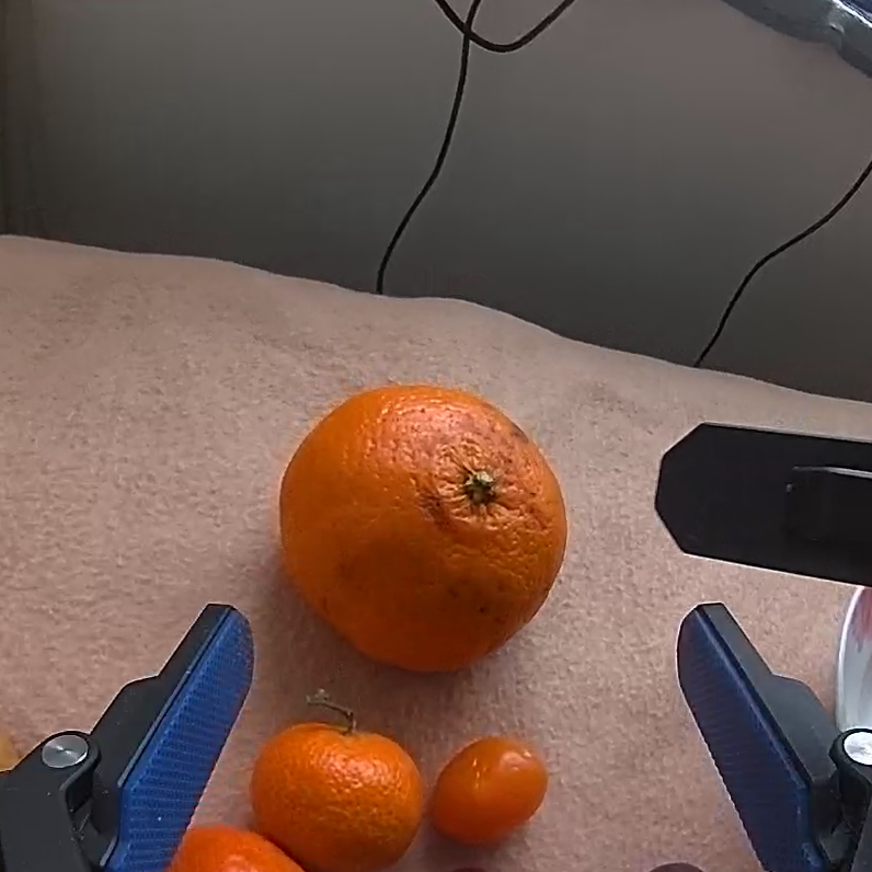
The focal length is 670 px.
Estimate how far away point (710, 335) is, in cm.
46.8
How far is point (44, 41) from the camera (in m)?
0.28
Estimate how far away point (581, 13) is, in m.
0.30
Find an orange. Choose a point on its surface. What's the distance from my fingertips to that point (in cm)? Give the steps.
Where the fingertips would meet: at (464, 608), depth ≈ 13.1 cm
Orange: at (421, 514), depth ≈ 14.5 cm
Forward = object depth - fingertip depth = 14.5 - 13.1 = 1.4 cm
Right of the fingertips ≈ -0.9 cm
Down from the fingertips ≈ -1.7 cm
Total distance = √(forward² + right² + down²) = √(1.4² + (-0.9)² + (-1.7)²) = 2.4 cm
